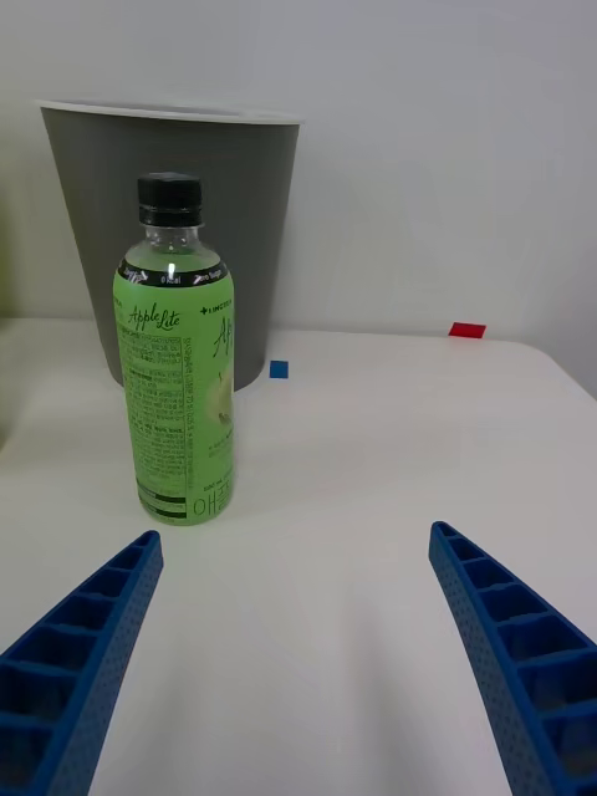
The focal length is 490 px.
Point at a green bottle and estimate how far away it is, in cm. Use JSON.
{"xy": [174, 311], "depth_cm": 23.6}
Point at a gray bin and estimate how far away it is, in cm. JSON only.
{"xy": [245, 175], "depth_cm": 35.1}
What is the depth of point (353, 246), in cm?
55.6
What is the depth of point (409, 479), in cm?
37.8
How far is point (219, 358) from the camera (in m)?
0.27
